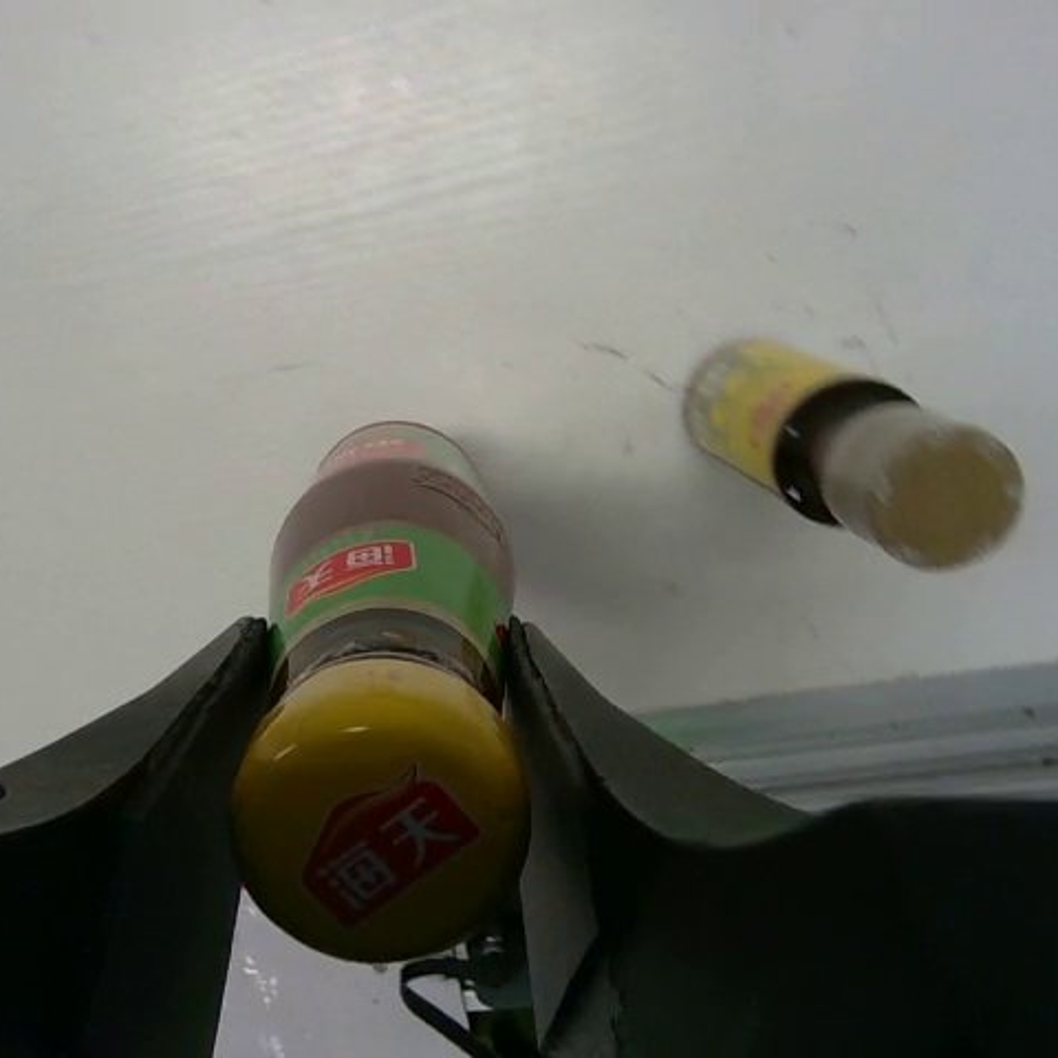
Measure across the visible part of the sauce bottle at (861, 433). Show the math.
True span ~ 3.4 cm
Endpoints: (819, 521), (885, 384)
Apparent span = sqrt((885 - 819)**2 + (521 - 384)**2) = 152 px
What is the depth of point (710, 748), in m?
0.347
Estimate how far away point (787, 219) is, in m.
0.287
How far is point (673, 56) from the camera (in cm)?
27.7
